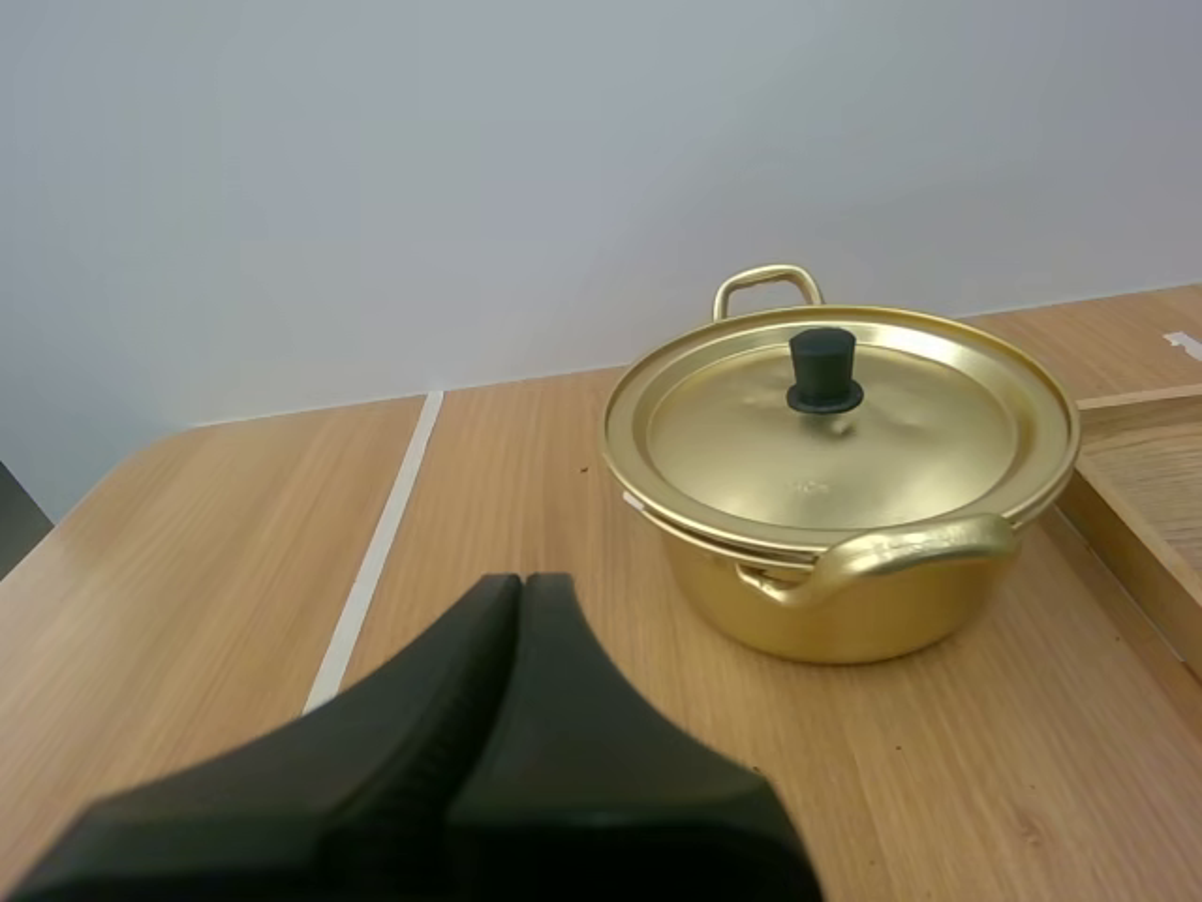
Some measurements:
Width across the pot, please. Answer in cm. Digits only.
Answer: 16.5
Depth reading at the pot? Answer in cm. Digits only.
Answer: 24.6
